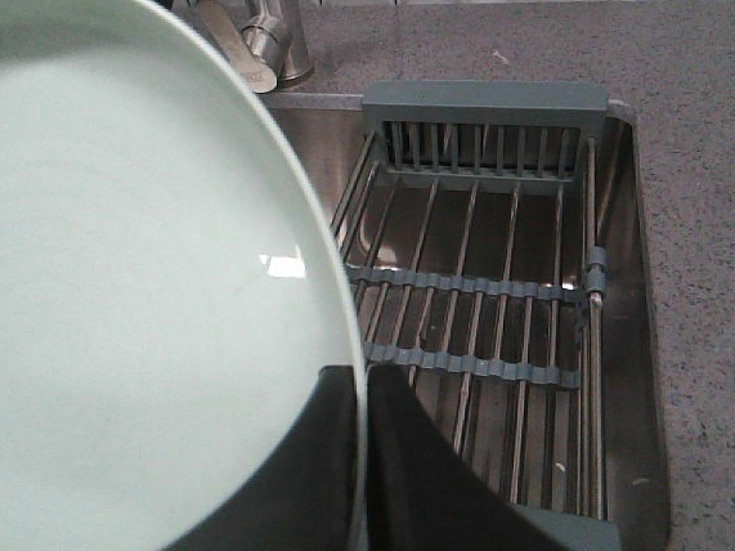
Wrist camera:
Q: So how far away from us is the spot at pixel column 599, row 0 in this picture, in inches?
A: 23 in
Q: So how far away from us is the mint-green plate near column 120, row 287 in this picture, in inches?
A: 6 in
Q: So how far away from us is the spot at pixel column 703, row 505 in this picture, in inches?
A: 10 in
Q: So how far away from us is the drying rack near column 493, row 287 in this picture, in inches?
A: 16 in
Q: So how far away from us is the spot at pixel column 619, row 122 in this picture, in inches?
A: 18 in
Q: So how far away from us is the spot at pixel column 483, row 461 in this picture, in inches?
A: 13 in
